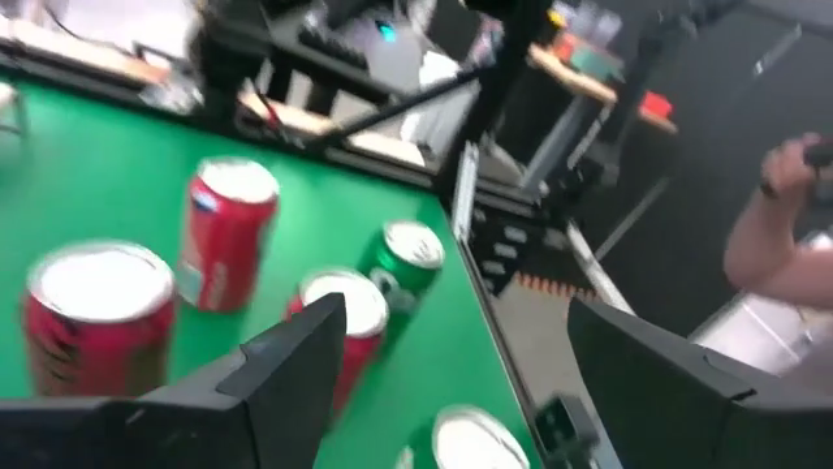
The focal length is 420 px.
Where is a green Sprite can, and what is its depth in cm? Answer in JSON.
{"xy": [404, 259], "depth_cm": 32.4}
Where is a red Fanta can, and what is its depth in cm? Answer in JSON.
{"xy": [340, 280], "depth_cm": 27.5}
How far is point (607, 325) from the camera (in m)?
0.087
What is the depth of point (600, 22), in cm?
251.4
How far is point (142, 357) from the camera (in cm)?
21.3
